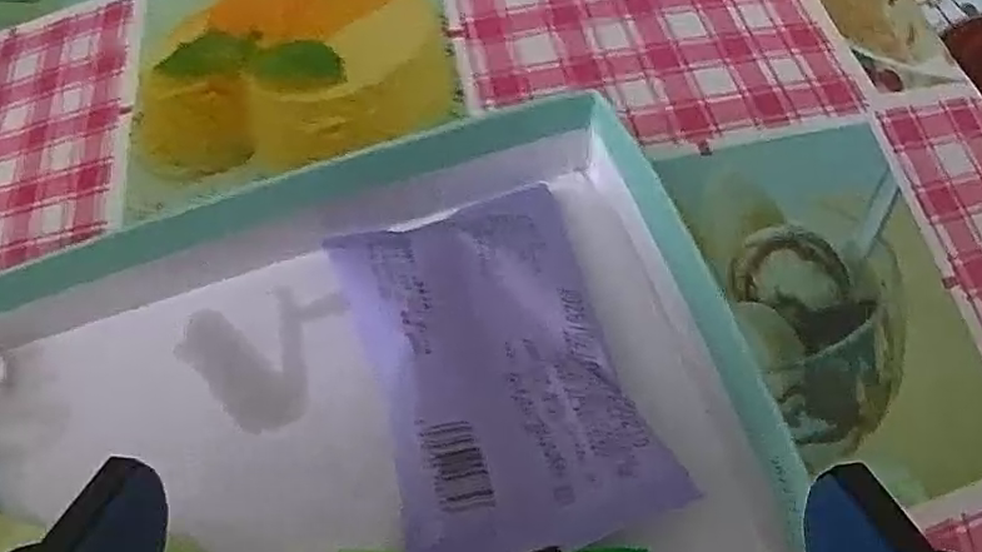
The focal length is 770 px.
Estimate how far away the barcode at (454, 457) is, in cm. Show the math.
True size: about 1.9 cm
Opposite edges: (443, 423), (471, 510)
Size in pixels = sqrt((471 - 443)^2 + (510 - 423)^2) = 91 px
Distance = focal length * true size / size in pixels = 770 * 1.9 / 91 = 16.1 cm
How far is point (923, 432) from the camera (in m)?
0.17
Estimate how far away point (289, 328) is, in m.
0.19
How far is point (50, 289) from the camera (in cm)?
18.7
